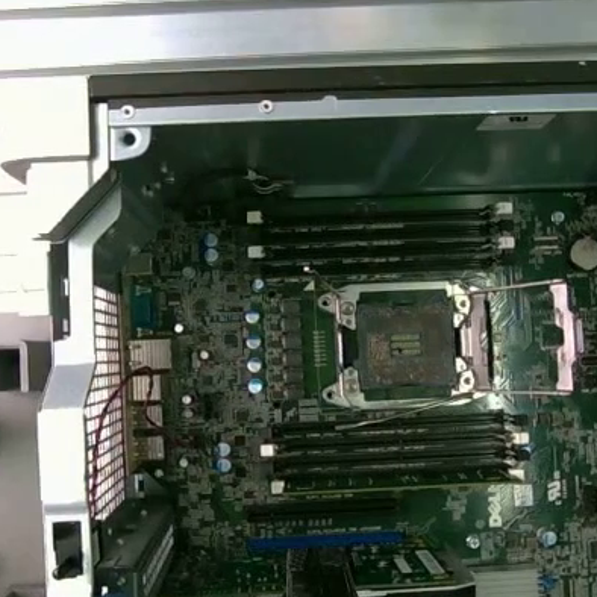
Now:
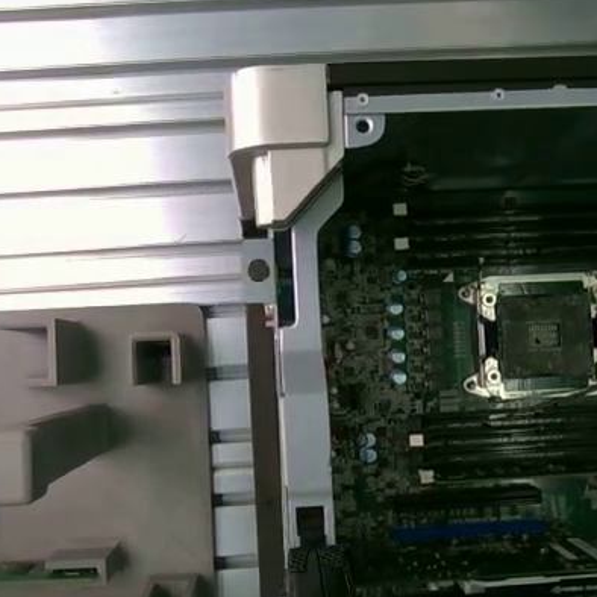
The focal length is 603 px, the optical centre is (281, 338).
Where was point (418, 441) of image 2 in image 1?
[269, 451]
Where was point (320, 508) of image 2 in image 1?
[77, 523]
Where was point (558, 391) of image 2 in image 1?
[419, 401]
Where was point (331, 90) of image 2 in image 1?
[94, 102]
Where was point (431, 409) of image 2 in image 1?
[289, 419]
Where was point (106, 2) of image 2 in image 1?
out of view
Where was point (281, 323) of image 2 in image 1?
[55, 336]
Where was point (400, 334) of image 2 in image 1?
[257, 343]
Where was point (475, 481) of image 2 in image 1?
[332, 491]
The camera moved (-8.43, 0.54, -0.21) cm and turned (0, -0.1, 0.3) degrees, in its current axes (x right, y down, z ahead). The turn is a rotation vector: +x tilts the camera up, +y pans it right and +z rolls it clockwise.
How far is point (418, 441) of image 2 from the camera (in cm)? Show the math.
Same point in image 1: (269, 451)
Lens distortion: small
Without the rotation = (269, 451) rotated by (0, 0.1, -0.3) degrees = (271, 451)
Shift in x = 271 - 418 = -147 px
Pixels from centre = 271 - 281 = -10 px
Depth = (focal length * move right - pixels from centre * move ahead) / shift = (603 * (-8.43) - (-10) * (-0.21)) / (-147) = (-5083.29 - 2.1) / (-147) = -5085.39 / (-147) = 34.6 cm
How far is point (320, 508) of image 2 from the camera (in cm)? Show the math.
Same point in image 1: (77, 523)
Lens distortion: small
Without the rotation = (77, 523) rotated by (0, 0.1, -0.3) degrees = (79, 524)
Shift in x = 79 - 320 = -241 px
Pixels from centre = 79 - 281 = -202 px
Depth = (focal length * move right - pixels from centre * move ahead) / shift = (603 * (-8.43) - (-202) * (-0.21)) / (-241) = (-5083.29 - 42.42) / (-241) = -5125.71 / (-241) = 21.3 cm
